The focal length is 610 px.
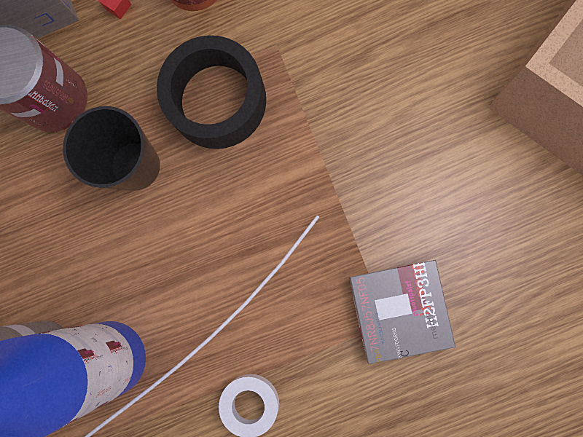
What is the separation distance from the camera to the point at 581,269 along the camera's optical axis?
601 mm

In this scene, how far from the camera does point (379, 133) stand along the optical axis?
62.8cm

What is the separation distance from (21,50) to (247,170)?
0.777 feet

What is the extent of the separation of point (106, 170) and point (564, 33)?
0.445m

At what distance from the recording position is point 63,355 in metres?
0.444

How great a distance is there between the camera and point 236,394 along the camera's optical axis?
0.587 meters

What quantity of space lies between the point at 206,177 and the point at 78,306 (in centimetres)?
18.8

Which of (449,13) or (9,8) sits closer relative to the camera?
(9,8)

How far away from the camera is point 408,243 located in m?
0.614

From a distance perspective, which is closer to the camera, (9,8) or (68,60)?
(9,8)

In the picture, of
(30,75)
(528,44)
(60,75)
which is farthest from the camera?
(528,44)

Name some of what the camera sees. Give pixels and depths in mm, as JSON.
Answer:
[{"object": "cup", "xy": [110, 151], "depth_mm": 623}, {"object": "can", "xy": [38, 83], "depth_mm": 543}, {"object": "box", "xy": [401, 312], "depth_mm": 577}]

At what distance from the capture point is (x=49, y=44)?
2.163 ft

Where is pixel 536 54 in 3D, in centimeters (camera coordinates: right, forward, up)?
(20.5, 50.5, 13.7)

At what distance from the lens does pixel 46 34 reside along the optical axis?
0.660 metres

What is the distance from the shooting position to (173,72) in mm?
595

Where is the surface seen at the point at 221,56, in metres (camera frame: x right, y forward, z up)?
(-0.071, 0.612, 0.164)

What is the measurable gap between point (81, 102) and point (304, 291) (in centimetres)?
30.3
